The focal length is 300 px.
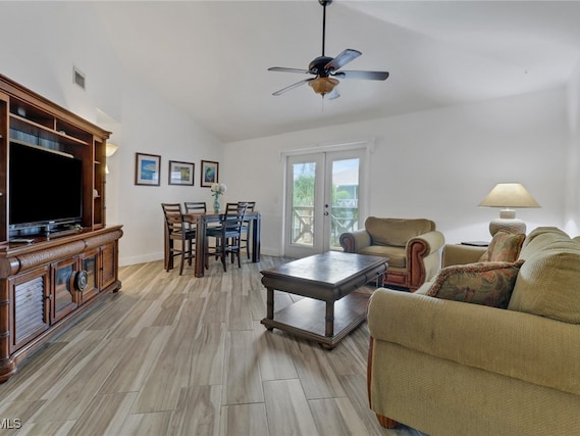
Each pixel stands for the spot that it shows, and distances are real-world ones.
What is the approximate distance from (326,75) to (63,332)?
2962 millimetres

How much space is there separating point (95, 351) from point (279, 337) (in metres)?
1.32

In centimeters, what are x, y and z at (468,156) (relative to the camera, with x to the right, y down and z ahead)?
(227, -78, 391)

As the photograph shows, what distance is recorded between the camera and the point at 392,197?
4491mm

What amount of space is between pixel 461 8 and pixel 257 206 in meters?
4.36

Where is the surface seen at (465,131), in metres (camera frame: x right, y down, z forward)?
(2.24, -1.11, 3.92)

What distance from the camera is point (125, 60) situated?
427 centimetres

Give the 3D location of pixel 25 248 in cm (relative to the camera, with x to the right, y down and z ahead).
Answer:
(-163, 19, 176)

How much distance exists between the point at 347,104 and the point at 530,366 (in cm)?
391

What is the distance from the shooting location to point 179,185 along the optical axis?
5532 millimetres

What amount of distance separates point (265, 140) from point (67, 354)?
4682 millimetres

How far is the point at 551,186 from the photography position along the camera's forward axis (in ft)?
11.3

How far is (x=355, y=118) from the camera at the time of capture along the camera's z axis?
15.4 ft

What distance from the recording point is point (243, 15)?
10.3 ft

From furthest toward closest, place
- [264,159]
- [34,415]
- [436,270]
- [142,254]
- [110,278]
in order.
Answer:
[264,159] → [142,254] → [436,270] → [110,278] → [34,415]

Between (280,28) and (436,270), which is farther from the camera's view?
(436,270)

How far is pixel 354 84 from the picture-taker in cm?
388

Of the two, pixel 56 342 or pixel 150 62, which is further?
pixel 150 62

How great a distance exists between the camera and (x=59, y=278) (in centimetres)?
220

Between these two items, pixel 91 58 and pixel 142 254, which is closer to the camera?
pixel 91 58

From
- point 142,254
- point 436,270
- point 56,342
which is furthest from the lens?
point 142,254

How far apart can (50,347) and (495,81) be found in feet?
15.9

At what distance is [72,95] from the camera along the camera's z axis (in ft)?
10.2
